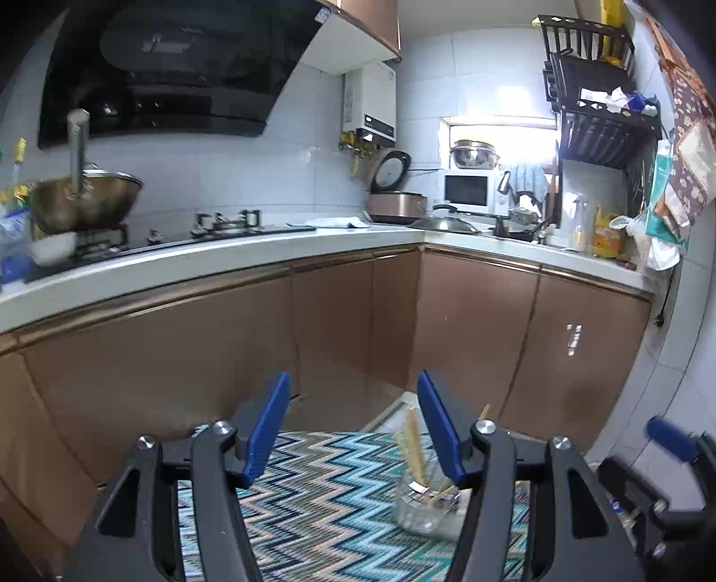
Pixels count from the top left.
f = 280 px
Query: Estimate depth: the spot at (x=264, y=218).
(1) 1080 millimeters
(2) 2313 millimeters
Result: 1
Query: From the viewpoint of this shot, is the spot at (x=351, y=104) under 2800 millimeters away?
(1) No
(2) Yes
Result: 2
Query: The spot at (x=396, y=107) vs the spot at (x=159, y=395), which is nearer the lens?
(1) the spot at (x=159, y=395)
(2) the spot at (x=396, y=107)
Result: 1
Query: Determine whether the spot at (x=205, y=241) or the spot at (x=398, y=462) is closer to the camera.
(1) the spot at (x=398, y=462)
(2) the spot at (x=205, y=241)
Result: 1
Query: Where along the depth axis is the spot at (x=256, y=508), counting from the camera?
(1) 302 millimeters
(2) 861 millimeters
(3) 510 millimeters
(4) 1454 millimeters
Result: 1
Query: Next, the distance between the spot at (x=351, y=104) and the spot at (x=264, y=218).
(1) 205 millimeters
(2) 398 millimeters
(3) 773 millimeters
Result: 3
